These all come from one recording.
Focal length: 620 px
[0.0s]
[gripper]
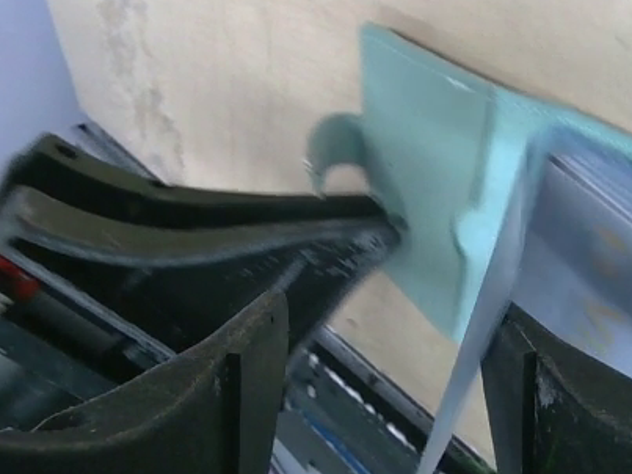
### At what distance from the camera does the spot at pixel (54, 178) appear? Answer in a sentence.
The camera is separated from the spot at pixel (54, 178) by 0.207 m.

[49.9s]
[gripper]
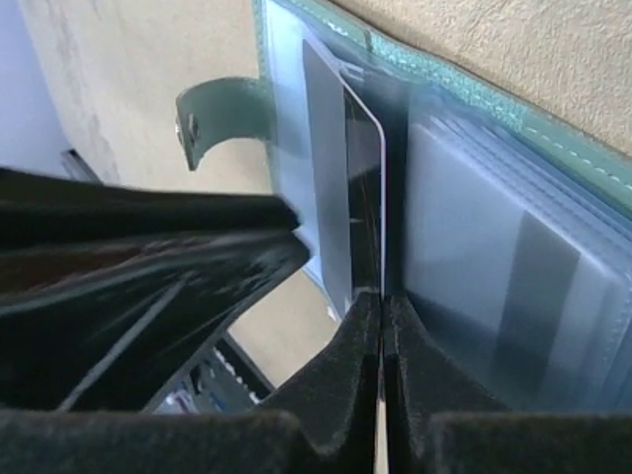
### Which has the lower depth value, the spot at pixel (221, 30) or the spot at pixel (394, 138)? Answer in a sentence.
Comparing the spot at pixel (221, 30) with the spot at pixel (394, 138), the nearer to the camera is the spot at pixel (394, 138).

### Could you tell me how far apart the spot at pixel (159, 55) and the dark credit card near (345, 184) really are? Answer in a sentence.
The distance from the spot at pixel (159, 55) to the dark credit card near (345, 184) is 0.175 m.

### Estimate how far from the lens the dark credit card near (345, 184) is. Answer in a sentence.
The depth at the dark credit card near (345, 184) is 0.156 m.

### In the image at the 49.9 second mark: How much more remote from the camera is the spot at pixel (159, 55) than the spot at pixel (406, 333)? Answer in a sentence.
Compared with the spot at pixel (406, 333), the spot at pixel (159, 55) is farther from the lens by 0.184 m.

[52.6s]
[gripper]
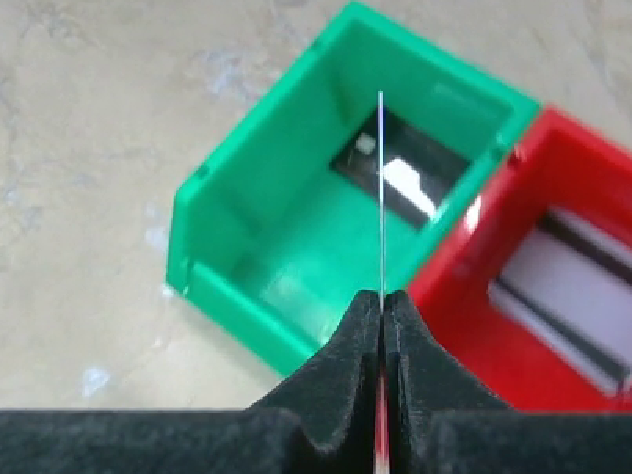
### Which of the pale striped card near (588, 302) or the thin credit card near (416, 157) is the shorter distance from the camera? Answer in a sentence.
Looking at the pale striped card near (588, 302) and the thin credit card near (416, 157), the camera sits closer to the pale striped card.

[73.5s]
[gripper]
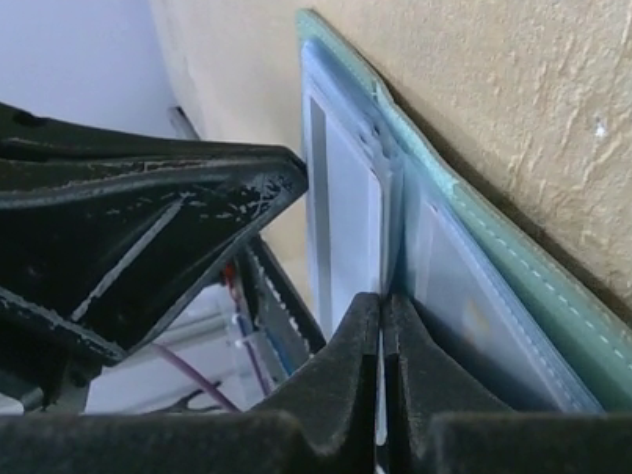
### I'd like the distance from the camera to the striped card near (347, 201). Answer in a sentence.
The striped card near (347, 201) sits 0.156 m from the camera.

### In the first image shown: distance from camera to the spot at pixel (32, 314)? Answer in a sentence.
The z-distance from the camera to the spot at pixel (32, 314) is 0.183 m.

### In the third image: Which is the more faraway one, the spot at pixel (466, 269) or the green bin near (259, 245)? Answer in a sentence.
Measured from the camera, the farther of the spot at pixel (466, 269) and the green bin near (259, 245) is the green bin near (259, 245).

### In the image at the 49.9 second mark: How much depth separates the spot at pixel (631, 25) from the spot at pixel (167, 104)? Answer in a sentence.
Relative to the camera, the spot at pixel (167, 104) is deeper than the spot at pixel (631, 25) by 0.230 m.

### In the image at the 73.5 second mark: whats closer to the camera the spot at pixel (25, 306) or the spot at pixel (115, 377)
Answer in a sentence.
Between the spot at pixel (115, 377) and the spot at pixel (25, 306), the nearer to the camera turns out to be the spot at pixel (25, 306).

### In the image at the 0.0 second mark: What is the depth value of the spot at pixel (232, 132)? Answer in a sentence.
In camera coordinates, the spot at pixel (232, 132) has a depth of 0.341 m.

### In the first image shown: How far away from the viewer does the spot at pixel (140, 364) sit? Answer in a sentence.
The estimated depth of the spot at pixel (140, 364) from the camera is 0.195 m.

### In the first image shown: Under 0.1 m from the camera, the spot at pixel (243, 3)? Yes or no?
No.

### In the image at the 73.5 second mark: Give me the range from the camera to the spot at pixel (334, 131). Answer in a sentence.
The depth of the spot at pixel (334, 131) is 0.154 m.

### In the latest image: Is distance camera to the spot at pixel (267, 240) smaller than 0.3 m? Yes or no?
No.

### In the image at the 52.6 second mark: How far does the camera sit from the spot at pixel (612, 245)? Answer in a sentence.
The camera is separated from the spot at pixel (612, 245) by 0.320 m.

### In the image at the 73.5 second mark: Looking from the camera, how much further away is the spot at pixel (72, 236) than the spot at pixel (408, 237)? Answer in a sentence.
With the spot at pixel (408, 237) set to zero depth, the spot at pixel (72, 236) sits at 0.049 m.

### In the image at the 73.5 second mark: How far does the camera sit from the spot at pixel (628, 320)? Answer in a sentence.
The z-distance from the camera to the spot at pixel (628, 320) is 0.086 m.

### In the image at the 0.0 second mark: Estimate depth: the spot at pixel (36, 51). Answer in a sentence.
The estimated depth of the spot at pixel (36, 51) from the camera is 0.605 m.

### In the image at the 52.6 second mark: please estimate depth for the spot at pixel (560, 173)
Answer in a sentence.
The range from the camera to the spot at pixel (560, 173) is 0.305 m.

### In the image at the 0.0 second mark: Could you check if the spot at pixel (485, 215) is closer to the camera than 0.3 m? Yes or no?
Yes.

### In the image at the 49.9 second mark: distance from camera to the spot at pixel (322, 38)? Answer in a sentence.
The depth of the spot at pixel (322, 38) is 0.151 m.

